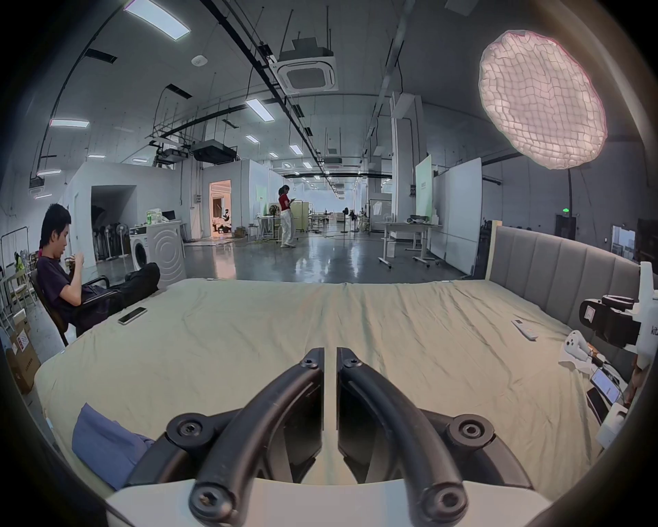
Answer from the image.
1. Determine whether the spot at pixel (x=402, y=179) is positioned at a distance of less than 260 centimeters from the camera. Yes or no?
no
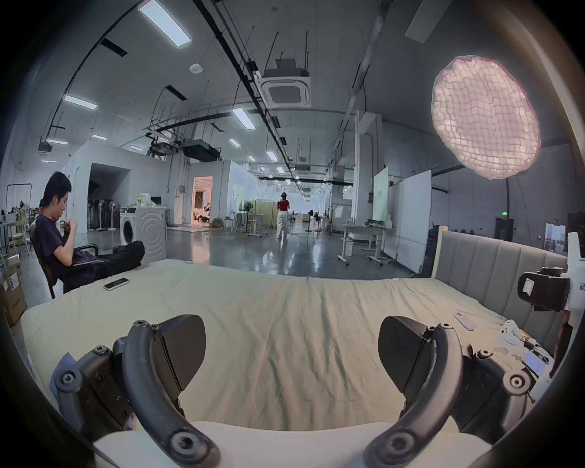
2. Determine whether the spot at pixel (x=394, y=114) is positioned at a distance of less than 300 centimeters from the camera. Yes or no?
no
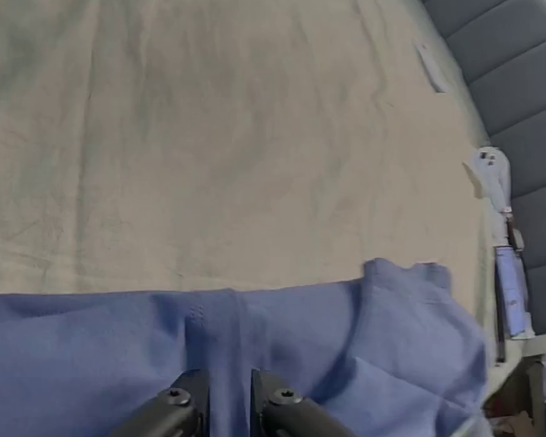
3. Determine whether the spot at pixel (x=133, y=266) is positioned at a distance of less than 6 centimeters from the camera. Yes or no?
no
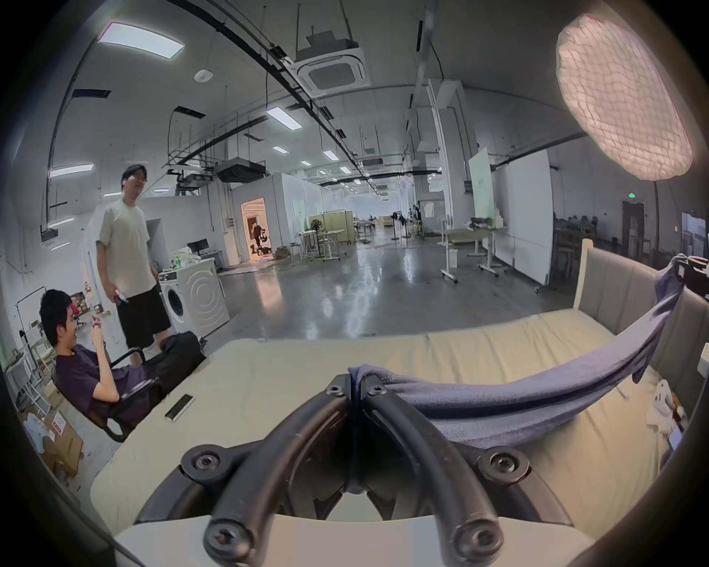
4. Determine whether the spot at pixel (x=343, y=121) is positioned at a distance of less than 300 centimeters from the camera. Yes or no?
no
